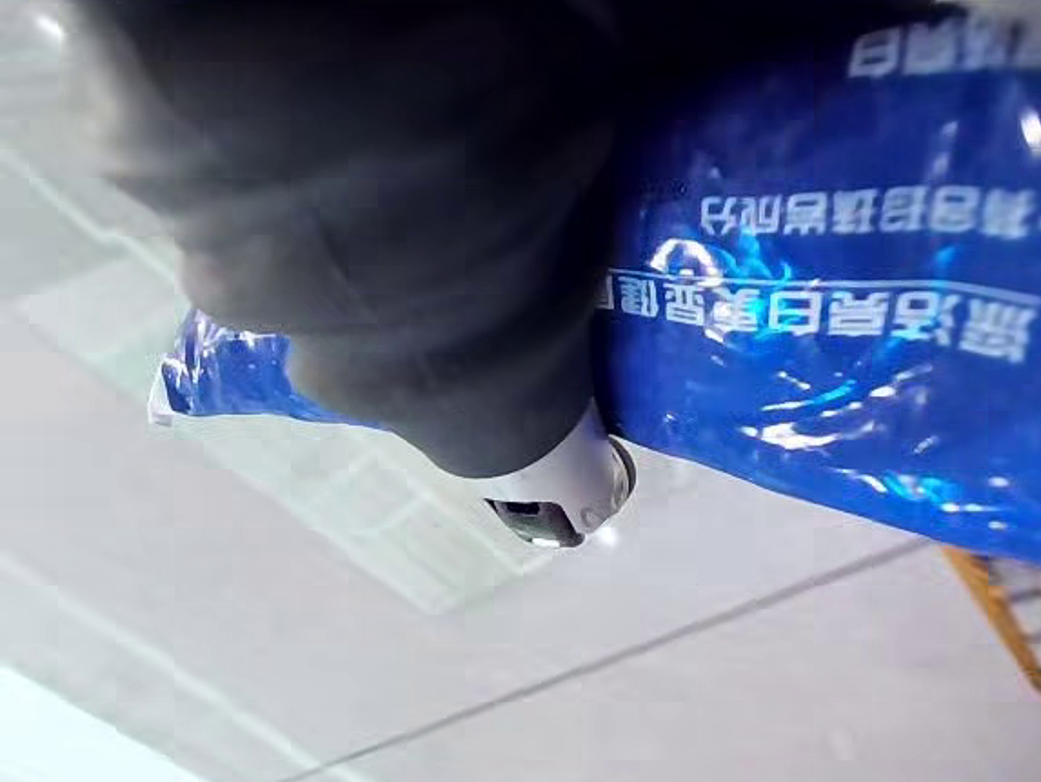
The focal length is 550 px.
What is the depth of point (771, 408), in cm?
6.8
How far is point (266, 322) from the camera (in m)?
0.064
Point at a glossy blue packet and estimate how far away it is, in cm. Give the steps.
Location: (882, 295)
Endpoints: (878, 30), (878, 519)
Span in pixels = 519 − 30 = 489 px
Physical span ≈ 5.0 cm
Distance = focal length × physical span / span in pixels = 550 × 5.0 / 489 = 5.6 cm
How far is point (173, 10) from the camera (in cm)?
3.6
